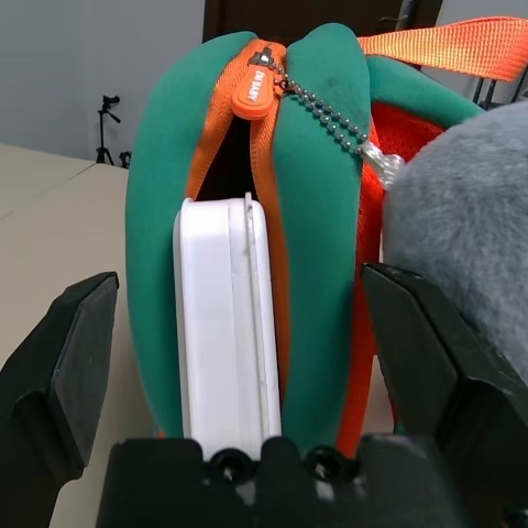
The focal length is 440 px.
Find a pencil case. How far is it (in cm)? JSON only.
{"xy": [226, 320], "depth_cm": 12.8}
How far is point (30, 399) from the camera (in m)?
0.077
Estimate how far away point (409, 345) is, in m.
0.093
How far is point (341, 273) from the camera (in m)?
0.131
